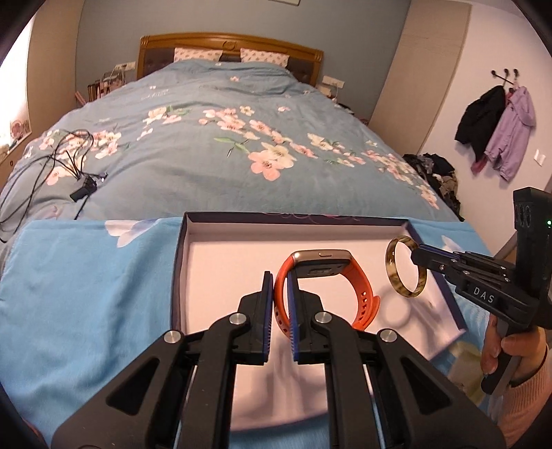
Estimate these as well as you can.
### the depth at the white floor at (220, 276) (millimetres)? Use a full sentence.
Relative to the camera, the white floor at (220, 276) sits at a depth of 189 mm.

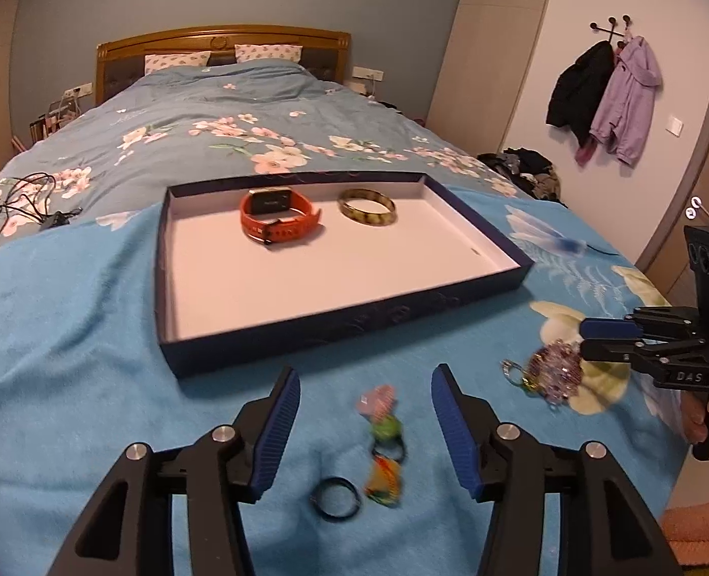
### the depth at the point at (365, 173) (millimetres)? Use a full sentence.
Relative to the camera, the point at (365, 173) sits at a depth of 335 mm.

